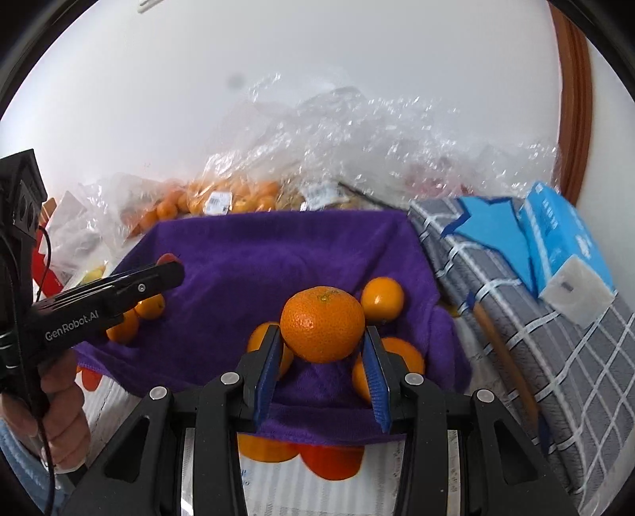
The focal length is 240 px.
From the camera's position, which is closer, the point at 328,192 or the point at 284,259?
the point at 284,259

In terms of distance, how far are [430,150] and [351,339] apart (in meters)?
0.324

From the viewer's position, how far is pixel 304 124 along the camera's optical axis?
327 mm

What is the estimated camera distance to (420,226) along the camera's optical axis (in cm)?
22.0

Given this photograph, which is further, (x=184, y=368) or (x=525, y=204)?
(x=525, y=204)

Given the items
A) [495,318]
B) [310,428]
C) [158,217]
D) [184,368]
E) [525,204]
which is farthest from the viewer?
[158,217]

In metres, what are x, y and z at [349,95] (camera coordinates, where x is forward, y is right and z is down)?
(0.305, 0.043, -0.268)

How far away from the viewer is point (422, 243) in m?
0.220

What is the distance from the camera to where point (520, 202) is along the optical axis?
246 millimetres

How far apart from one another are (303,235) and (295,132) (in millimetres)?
189

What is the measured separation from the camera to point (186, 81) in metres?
0.290

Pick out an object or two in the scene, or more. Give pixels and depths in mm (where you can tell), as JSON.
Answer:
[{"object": "folded grey checked cloth", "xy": [556, 357]}, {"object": "large dimpled mandarin", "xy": [322, 324], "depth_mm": 102}, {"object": "blue tissue pack", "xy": [564, 246]}]

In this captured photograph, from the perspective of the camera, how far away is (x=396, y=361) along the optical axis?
90 millimetres

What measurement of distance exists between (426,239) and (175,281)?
0.212 m

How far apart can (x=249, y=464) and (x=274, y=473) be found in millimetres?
17

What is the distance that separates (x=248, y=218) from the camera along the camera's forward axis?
268 millimetres

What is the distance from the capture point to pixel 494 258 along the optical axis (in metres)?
0.172

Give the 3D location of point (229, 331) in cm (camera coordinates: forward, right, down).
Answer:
(18.6, -7.5, 5.0)
